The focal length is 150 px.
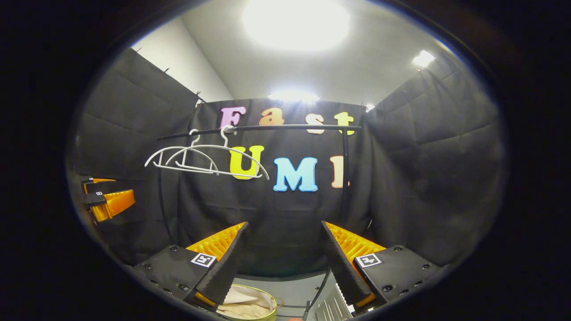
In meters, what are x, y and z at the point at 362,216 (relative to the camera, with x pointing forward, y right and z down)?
(0.979, 0.615, 0.485)

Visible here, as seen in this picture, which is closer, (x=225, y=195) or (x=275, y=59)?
(x=225, y=195)

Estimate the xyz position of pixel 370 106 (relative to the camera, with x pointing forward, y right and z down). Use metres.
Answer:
(1.296, 0.948, -0.730)

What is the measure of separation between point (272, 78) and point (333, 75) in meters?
1.14

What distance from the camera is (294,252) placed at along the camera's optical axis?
2.996ft

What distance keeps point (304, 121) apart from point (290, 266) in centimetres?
142.4

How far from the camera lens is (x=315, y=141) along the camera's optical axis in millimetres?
1154

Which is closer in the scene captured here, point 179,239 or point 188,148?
point 188,148

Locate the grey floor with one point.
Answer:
[299, 290]

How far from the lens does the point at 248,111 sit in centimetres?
124.5

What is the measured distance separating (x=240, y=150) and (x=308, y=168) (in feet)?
1.91

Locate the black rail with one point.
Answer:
(267, 128)

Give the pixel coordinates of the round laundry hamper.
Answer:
(270,317)

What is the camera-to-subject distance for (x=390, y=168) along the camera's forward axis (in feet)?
2.76

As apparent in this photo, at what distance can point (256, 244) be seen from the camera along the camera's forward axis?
905 mm

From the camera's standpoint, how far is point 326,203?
1.03m

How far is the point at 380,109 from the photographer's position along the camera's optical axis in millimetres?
936

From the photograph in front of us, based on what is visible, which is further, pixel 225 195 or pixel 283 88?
pixel 283 88

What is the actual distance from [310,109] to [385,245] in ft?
4.68

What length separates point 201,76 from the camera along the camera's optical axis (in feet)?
5.38
